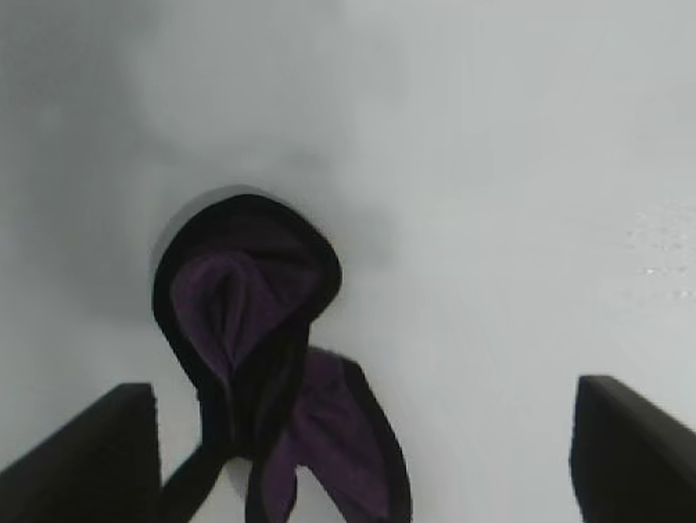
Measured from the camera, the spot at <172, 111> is 11.4 inches away.
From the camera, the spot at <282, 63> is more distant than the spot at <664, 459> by 7.5 inches.
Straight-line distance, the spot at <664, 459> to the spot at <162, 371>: 9.3 inches.
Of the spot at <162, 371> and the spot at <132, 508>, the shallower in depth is the spot at <132, 508>.
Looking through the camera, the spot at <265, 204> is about 11.0 inches away.
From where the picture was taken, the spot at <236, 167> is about 11.3 inches away.
